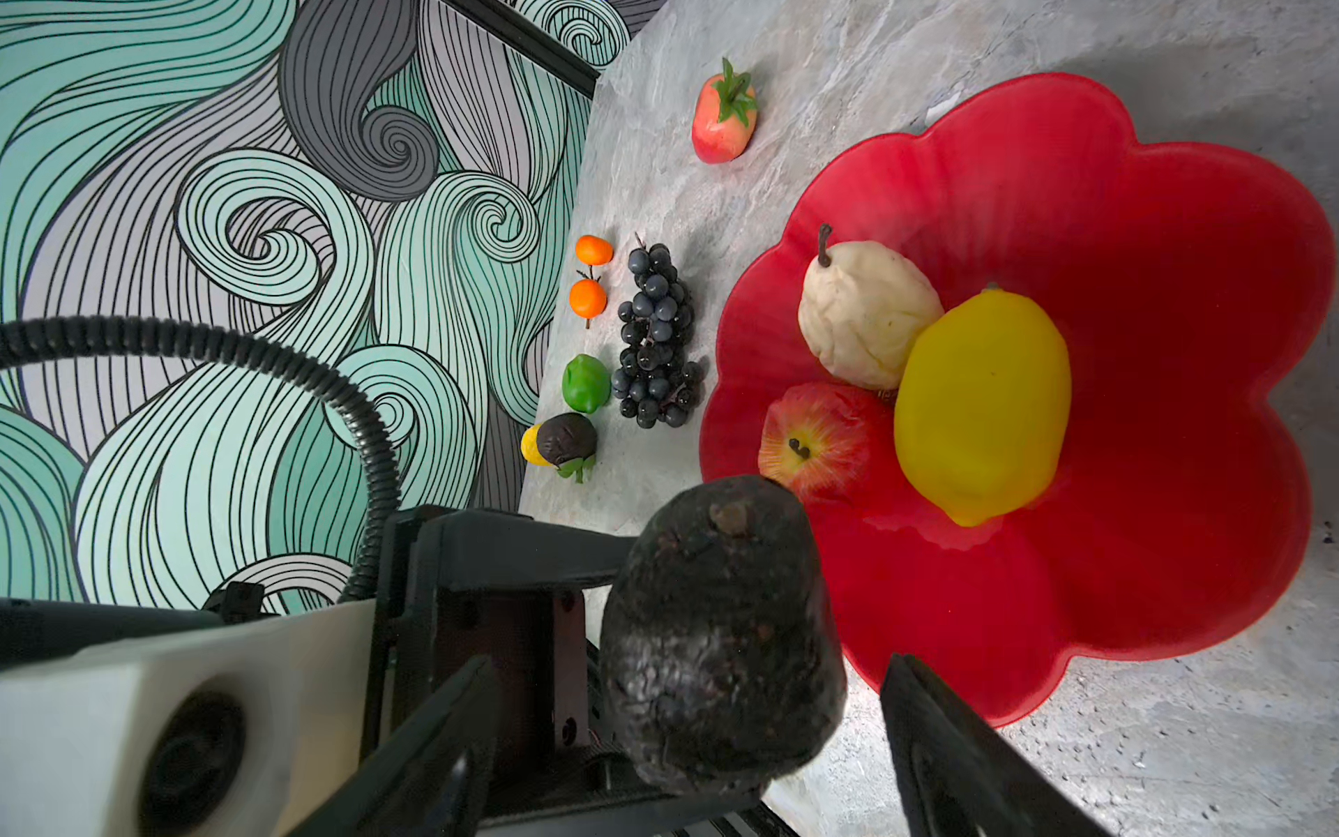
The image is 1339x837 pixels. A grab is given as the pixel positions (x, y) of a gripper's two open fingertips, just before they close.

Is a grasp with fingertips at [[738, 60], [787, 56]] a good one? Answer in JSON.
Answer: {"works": false, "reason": "misses"}

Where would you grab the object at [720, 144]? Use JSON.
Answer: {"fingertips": [[709, 176], [755, 67]]}

